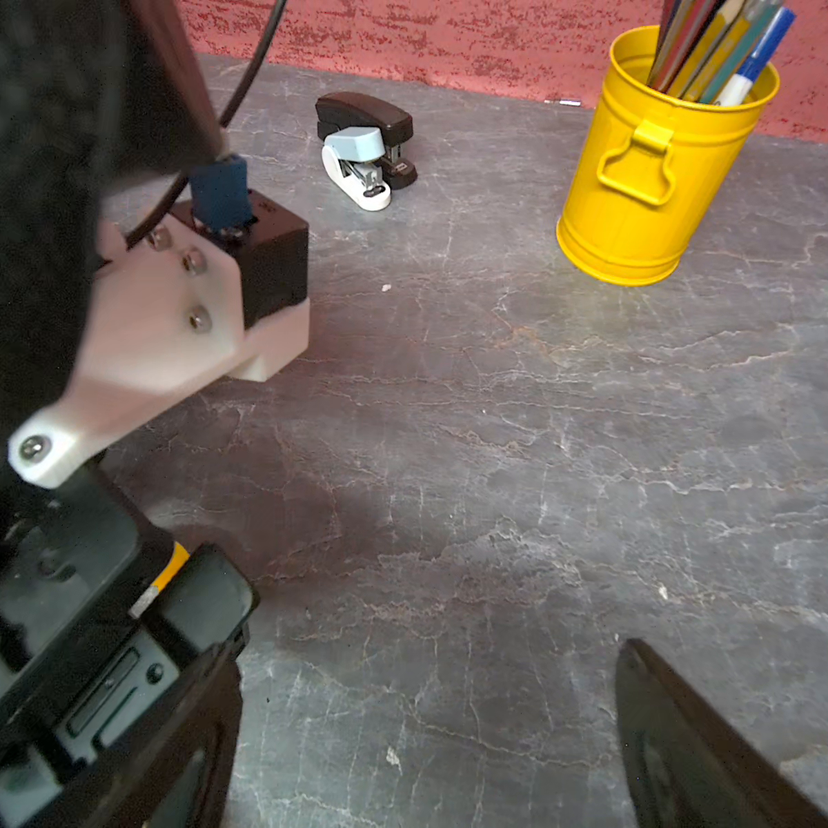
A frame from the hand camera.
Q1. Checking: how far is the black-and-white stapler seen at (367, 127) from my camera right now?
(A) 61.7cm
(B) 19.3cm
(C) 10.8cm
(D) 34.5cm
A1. D

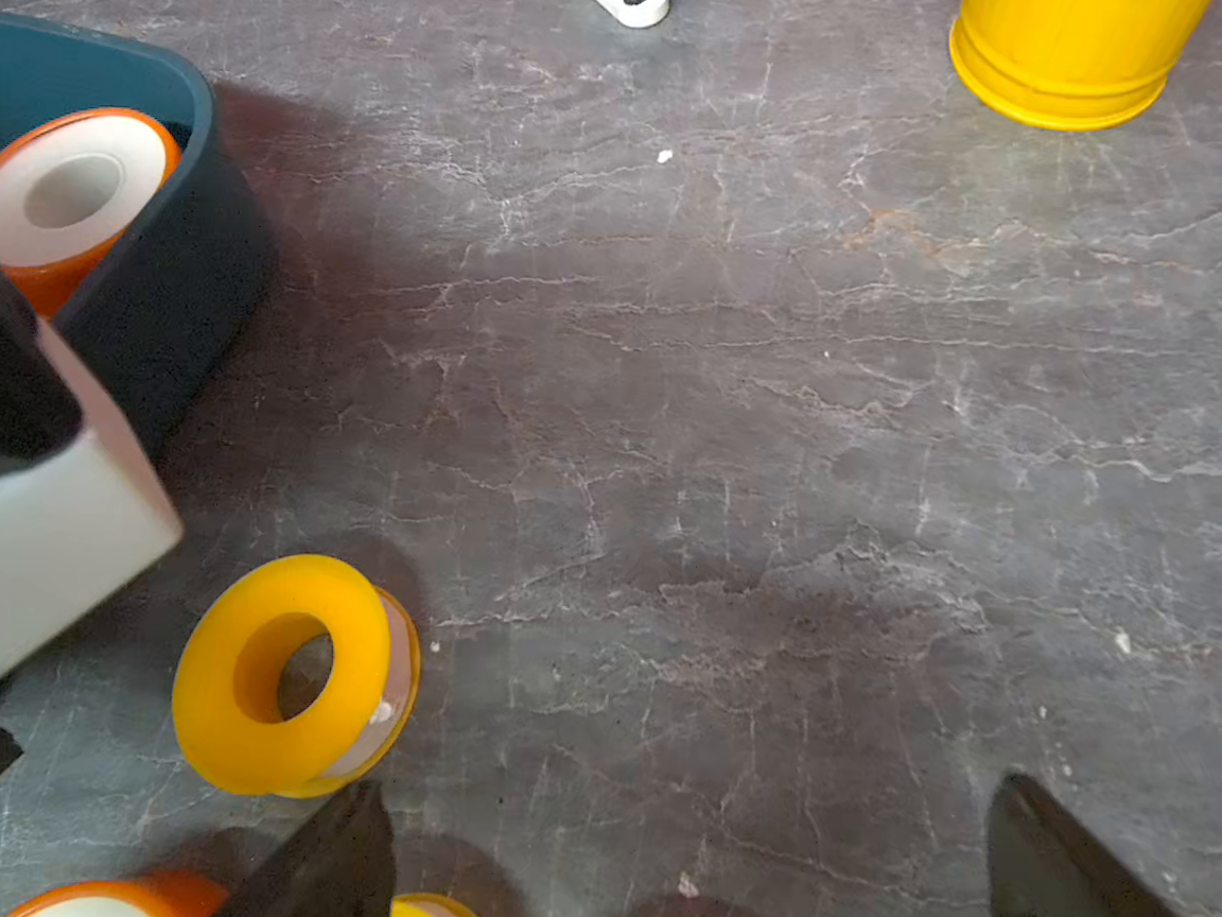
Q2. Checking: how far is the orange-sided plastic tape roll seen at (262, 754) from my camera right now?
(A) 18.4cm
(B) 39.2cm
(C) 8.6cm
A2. A

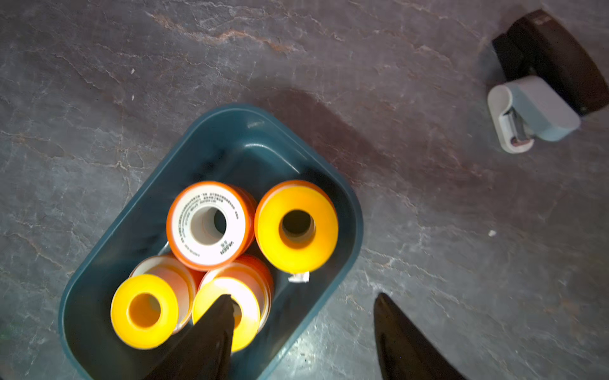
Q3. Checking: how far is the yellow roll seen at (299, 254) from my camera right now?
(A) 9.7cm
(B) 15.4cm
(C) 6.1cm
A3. B

